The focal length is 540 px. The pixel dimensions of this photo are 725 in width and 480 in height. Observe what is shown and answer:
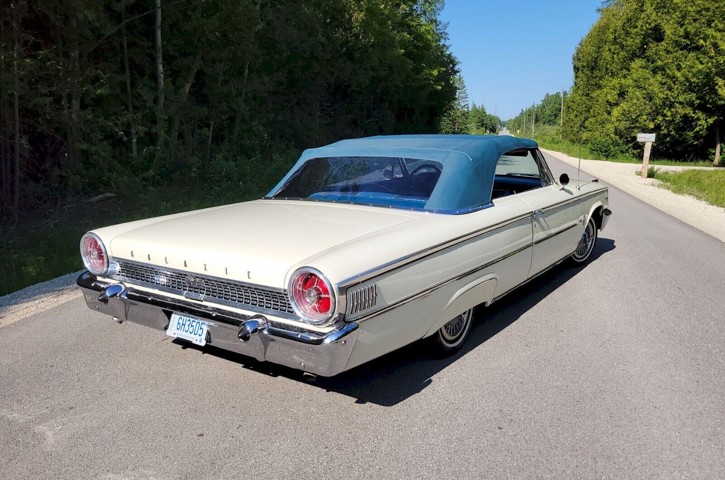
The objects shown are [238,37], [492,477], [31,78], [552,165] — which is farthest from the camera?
[552,165]

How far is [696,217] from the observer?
10156mm

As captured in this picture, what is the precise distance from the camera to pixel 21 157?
9.65 m

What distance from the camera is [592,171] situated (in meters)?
21.9

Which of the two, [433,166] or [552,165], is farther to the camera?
[552,165]

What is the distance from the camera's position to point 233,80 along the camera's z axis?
51.7 feet

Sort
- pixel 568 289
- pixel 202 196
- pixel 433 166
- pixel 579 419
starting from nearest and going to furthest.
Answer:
pixel 579 419 < pixel 433 166 < pixel 568 289 < pixel 202 196

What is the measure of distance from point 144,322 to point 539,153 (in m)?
3.83

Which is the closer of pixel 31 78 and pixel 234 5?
pixel 31 78

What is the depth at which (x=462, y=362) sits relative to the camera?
368 cm

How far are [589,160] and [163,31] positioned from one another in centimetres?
2494

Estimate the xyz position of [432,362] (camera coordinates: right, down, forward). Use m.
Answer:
(0.48, 0.84, 3.68)

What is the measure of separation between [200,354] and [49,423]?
41.6 inches

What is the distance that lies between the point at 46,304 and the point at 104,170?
649cm

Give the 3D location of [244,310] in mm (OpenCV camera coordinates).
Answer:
(-643, 388, 2945)

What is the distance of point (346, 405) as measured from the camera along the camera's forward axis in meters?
3.13

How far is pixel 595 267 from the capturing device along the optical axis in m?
6.17

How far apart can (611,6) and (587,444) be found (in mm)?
52620

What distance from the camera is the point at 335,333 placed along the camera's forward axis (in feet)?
8.66

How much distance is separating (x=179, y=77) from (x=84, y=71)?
3505 mm

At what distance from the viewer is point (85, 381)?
345cm

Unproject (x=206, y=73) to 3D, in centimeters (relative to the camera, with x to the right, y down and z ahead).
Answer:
(-415, -444, 1437)

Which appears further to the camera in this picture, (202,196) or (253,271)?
(202,196)
